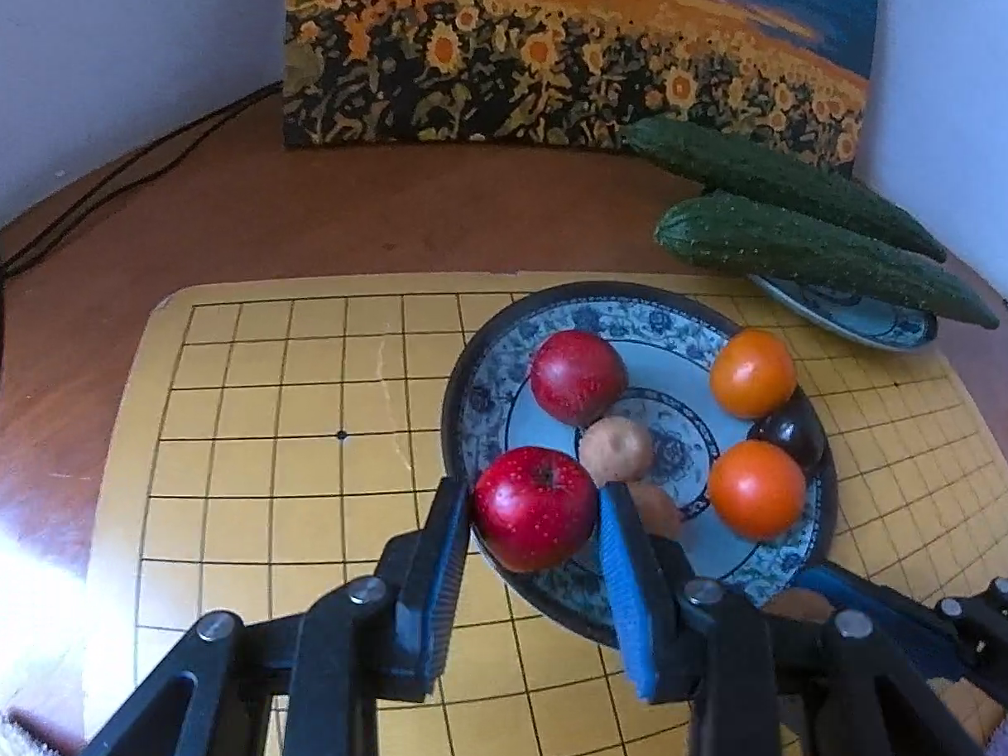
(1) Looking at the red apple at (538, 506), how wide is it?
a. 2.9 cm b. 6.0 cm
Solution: a. 2.9 cm
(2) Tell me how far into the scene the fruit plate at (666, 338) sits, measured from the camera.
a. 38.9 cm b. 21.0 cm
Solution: b. 21.0 cm
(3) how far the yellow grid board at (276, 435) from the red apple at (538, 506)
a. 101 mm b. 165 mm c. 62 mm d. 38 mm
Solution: a. 101 mm
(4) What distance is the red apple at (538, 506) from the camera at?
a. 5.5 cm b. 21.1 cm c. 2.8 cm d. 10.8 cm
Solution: d. 10.8 cm
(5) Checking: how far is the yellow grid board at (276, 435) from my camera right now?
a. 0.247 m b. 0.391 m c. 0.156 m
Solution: c. 0.156 m
